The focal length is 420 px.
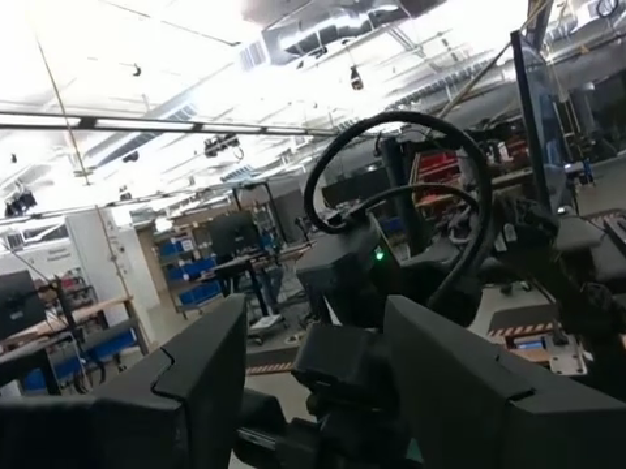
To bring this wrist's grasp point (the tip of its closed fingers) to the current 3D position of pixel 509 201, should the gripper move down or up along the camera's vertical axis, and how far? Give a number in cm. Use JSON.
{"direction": "up", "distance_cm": 5.8}

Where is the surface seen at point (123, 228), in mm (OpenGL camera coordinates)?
(-2568, 80, -5518)

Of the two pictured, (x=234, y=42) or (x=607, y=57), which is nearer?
(x=234, y=42)

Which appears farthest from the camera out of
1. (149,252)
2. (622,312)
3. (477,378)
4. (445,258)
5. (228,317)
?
(149,252)

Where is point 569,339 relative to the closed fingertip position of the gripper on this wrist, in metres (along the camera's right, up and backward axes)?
(0.491, -0.182, -0.737)

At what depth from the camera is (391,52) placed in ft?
17.398

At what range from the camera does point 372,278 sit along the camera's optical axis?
11.29 inches

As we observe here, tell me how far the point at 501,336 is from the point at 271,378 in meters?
1.812

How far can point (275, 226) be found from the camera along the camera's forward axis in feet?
19.442

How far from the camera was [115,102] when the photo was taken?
4104 mm

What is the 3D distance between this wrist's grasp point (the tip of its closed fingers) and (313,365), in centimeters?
13.7

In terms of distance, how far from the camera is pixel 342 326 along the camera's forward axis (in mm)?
242

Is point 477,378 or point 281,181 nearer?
point 477,378

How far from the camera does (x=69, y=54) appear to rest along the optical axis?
10.735ft

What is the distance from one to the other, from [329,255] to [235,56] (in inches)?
171.43

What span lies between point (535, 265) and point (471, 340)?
0.569m

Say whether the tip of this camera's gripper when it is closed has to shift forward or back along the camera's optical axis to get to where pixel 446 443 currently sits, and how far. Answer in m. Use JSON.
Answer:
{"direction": "back", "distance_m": 0.032}

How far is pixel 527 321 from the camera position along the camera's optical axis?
3034 mm

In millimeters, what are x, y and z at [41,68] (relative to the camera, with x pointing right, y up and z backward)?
(-2207, 1353, -3245)

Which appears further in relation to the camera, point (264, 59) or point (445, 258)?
point (264, 59)

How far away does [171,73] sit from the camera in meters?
4.109

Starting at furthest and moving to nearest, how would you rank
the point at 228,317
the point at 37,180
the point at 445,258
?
the point at 37,180 → the point at 445,258 → the point at 228,317

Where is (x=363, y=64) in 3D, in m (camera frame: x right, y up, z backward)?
(0.616, 2.119, -5.331)

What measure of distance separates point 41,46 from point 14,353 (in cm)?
229.5

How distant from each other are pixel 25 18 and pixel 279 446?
3586 mm

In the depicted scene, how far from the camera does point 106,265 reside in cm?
520.6

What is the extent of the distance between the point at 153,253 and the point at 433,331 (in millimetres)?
6087
